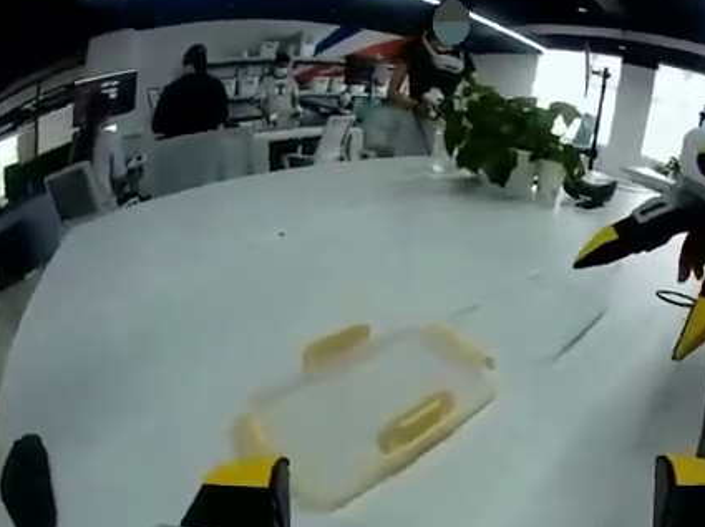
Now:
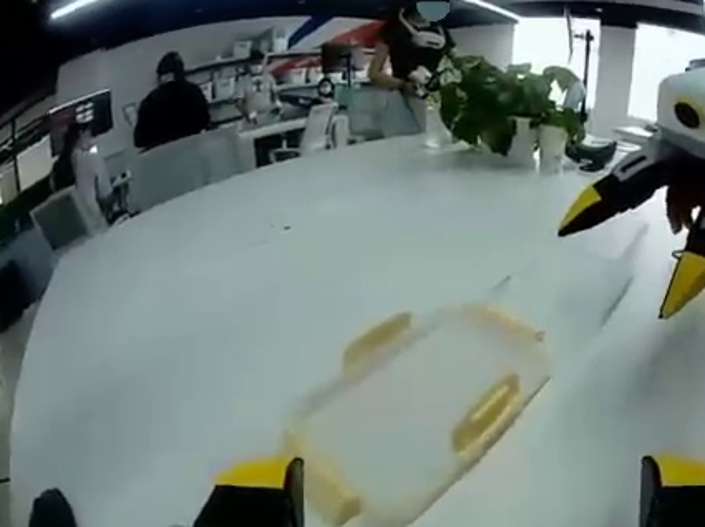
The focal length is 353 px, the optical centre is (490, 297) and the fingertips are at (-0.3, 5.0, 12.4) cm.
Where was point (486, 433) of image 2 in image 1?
[416, 441]
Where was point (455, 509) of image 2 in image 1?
[379, 504]
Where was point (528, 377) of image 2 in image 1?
[468, 397]
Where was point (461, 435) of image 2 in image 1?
[388, 439]
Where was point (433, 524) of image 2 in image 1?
[359, 514]
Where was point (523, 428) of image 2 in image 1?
[454, 443]
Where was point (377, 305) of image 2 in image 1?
[347, 316]
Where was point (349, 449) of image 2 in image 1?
[296, 439]
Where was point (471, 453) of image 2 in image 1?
[399, 457]
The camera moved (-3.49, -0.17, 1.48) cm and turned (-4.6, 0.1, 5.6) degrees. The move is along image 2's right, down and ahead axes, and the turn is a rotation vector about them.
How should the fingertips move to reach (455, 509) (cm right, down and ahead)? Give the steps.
Match in image 1: (379, 504)
Lens distortion: too large to triangulate
Depth by eye ≈ 16.2 cm
Right of the camera ≈ -1.9 cm
Down from the camera ≈ 11.3 cm
Offset = (right, down, depth) - fingertips = (-1.9, 11.3, 16.2) - (-0.3, 5.0, 12.4) = (-1.6, 6.3, 3.8) cm
Between the fingers? no
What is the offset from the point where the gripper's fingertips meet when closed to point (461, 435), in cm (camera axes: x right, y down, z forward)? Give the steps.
Match in image 1: (388, 439)
Lens distortion: too large to triangulate
Depth by eye ≈ 17.6 cm
Right of the camera ≈ -1.5 cm
Down from the camera ≈ 7.3 cm
Offset = (right, down, depth) - fingertips = (-1.5, 7.3, 17.6) - (-0.3, 5.0, 12.4) = (-1.2, 2.3, 5.2) cm
Between the fingers? no
